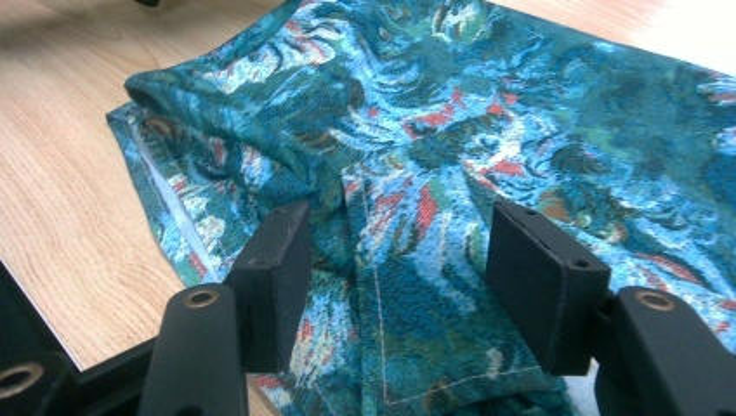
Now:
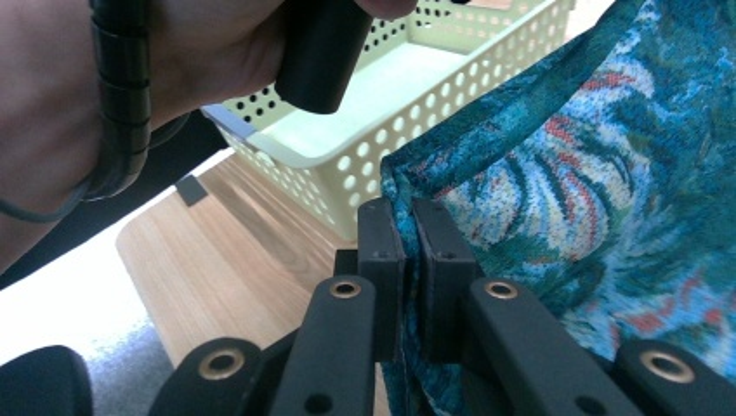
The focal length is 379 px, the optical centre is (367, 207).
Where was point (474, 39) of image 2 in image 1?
out of view
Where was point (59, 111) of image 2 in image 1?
out of view
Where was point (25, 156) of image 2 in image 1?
out of view
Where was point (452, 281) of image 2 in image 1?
on the gripper
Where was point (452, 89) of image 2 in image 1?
out of view
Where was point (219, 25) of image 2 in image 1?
out of view
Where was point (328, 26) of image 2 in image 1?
out of view
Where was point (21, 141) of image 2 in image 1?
out of view
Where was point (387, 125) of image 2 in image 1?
out of view
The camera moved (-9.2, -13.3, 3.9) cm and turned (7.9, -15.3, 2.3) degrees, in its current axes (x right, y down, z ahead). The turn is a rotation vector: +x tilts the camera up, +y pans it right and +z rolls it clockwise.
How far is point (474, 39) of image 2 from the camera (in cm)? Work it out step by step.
In image 1: out of view, so can't triangulate
Depth by eye ≈ 40.4 cm
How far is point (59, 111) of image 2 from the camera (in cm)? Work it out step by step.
In image 1: out of view, so can't triangulate
Depth by eye ≈ 9.7 cm
